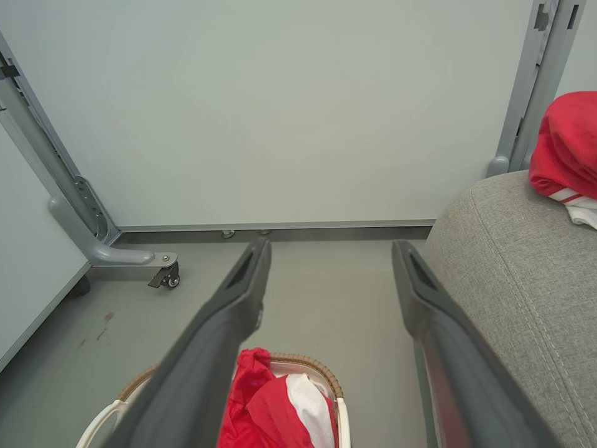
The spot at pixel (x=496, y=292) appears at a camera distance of 256mm.
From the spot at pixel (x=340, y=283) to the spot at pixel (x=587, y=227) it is 495mm.
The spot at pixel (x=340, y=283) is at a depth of 696mm.
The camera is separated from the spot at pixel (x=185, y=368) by 64mm.
